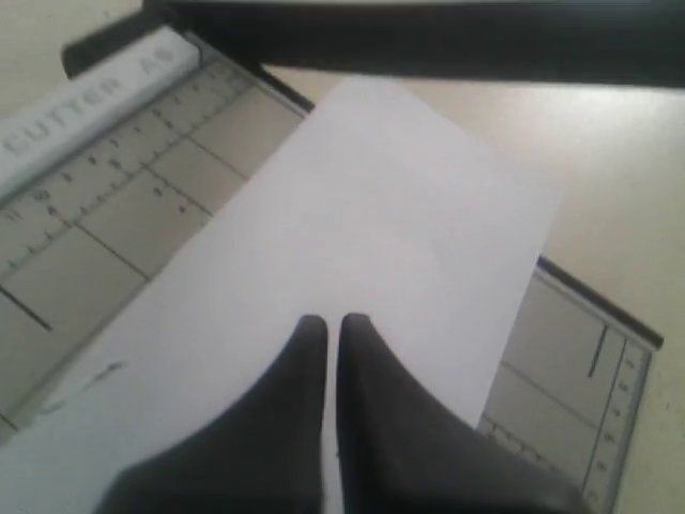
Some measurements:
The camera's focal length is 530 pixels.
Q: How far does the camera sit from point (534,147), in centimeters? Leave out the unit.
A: 29.5
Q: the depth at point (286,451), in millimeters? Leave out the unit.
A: 63
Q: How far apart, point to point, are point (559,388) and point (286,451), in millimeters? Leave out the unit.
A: 140
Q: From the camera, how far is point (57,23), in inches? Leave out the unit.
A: 10.5
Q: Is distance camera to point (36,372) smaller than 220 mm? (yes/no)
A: yes
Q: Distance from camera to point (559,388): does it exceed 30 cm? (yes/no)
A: no
